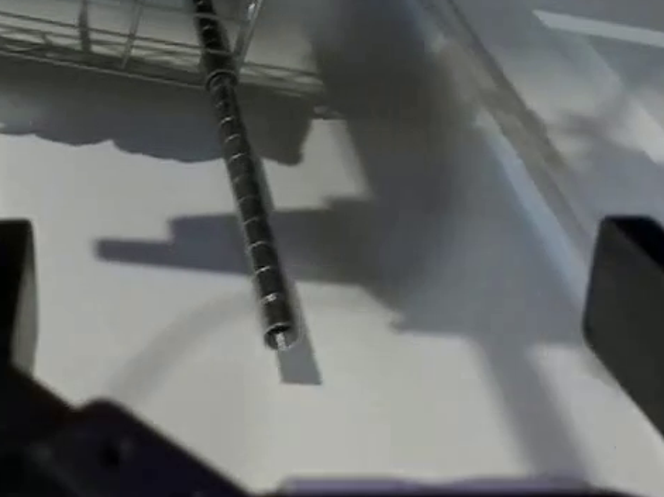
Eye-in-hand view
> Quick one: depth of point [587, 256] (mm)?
I'd estimate 884mm.
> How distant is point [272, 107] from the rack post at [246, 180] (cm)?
~19.9cm
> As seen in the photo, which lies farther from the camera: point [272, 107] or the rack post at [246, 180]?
Probably point [272, 107].
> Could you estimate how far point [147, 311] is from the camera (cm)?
The depth is 66.4cm.
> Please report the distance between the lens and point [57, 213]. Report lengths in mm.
I'd say 709mm.
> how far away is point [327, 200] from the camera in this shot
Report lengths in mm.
It's about 832mm away.
